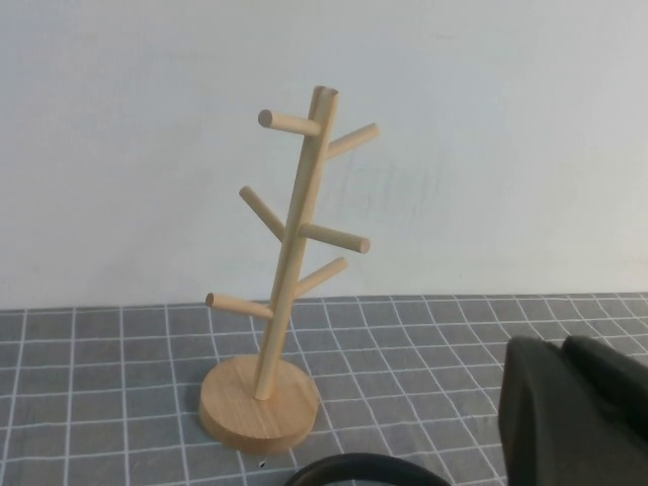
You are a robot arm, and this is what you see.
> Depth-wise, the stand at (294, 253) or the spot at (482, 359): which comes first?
the stand at (294, 253)
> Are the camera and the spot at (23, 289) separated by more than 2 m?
no
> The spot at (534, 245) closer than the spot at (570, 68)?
no
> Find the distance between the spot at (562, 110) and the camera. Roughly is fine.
0.75 m
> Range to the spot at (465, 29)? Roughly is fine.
0.66 m
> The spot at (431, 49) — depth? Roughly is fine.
0.66 m
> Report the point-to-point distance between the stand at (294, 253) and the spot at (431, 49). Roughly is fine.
0.30 m
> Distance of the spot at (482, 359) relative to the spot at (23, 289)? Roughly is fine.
0.53 m
